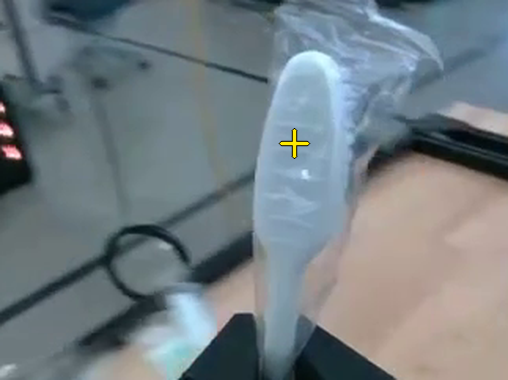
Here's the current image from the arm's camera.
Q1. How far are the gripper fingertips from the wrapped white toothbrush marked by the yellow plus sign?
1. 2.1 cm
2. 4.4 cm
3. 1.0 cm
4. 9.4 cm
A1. 2.

